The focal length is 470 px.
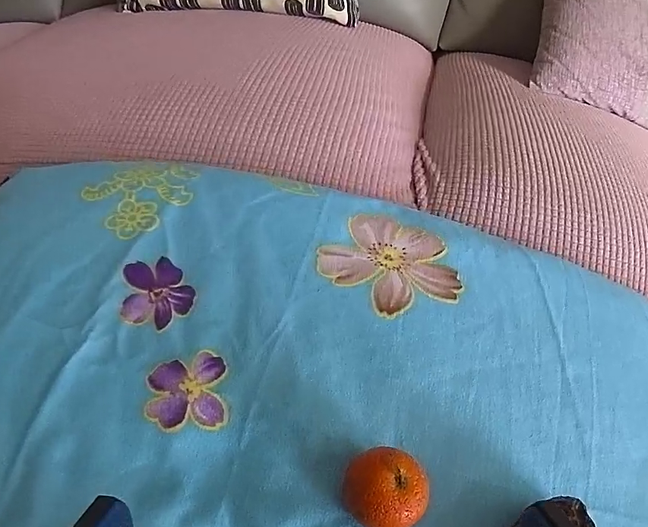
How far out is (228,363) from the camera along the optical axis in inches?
8.47

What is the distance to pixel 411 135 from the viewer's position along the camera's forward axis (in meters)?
0.478

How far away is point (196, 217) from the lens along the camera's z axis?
27.9 cm

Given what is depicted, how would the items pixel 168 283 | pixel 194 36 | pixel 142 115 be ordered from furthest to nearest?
1. pixel 194 36
2. pixel 142 115
3. pixel 168 283

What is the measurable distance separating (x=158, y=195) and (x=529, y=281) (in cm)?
24.6

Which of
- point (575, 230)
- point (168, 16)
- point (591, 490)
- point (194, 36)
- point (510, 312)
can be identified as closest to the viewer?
point (591, 490)

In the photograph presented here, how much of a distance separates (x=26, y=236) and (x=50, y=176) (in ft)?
0.232

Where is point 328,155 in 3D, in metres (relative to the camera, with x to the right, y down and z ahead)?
(0.004, -0.092, 0.389)

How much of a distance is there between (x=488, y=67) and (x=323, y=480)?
678mm

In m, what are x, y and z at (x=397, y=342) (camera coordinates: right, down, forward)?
(0.038, 0.040, 0.236)

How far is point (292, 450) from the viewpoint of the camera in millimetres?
189

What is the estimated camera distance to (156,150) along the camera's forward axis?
0.370 metres

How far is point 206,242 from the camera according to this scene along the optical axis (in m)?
0.266

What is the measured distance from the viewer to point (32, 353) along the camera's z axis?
200 millimetres

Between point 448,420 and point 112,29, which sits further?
point 112,29

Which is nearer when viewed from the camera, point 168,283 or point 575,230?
point 168,283

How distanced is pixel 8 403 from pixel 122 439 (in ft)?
0.213

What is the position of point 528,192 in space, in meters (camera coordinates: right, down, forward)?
(0.178, -0.070, 0.384)

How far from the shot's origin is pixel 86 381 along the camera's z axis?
19.6 cm

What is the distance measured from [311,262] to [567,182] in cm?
28.4

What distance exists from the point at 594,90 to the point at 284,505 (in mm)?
653

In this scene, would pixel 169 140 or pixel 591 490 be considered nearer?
pixel 591 490

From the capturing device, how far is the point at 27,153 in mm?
383
